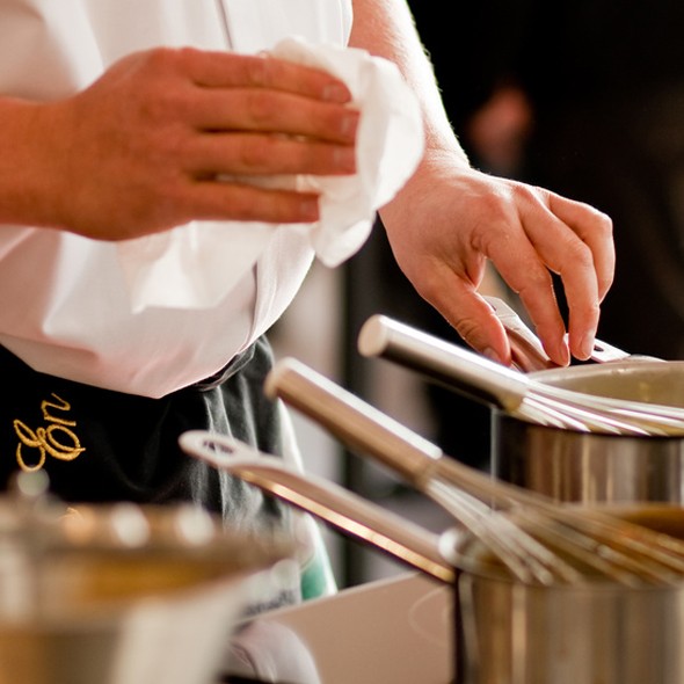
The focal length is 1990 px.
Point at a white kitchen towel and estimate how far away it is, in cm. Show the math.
Location: (342, 198)
Edges: (133, 310), (414, 96)
Size in pixels = √((414 − 133)² + (310 − 96)²) = 353 px
Physical size ≈ 21.0 cm
Distance = focal length × physical size / size in pixels = 1990 × 21.0 / 353 = 118.4 cm
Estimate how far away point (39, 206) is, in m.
1.19
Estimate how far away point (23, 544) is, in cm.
93.4
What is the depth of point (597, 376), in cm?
138.0
